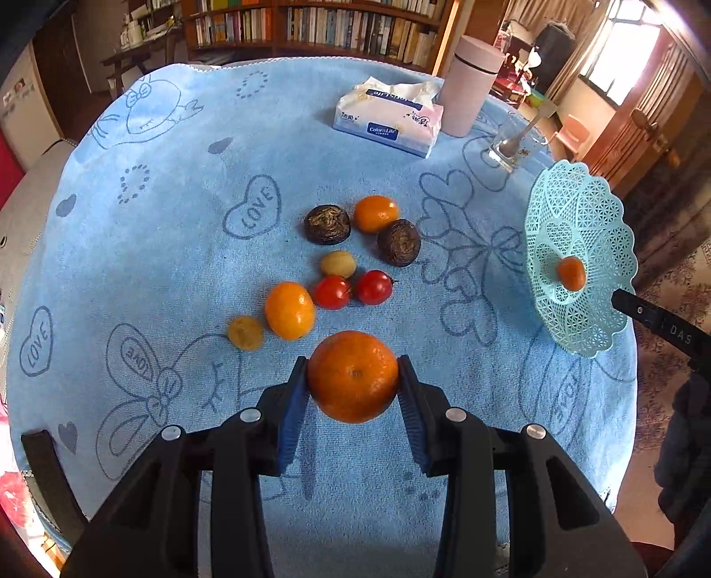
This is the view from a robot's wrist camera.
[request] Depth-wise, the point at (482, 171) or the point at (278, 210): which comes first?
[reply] The point at (278, 210).
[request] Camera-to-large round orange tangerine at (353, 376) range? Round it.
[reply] Approximately 10 cm.
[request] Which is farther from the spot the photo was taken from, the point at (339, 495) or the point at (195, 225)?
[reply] The point at (195, 225).
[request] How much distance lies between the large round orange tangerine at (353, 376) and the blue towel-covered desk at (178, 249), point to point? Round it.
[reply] Approximately 22 cm.
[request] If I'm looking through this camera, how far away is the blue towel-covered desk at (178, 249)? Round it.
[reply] Approximately 22 cm.
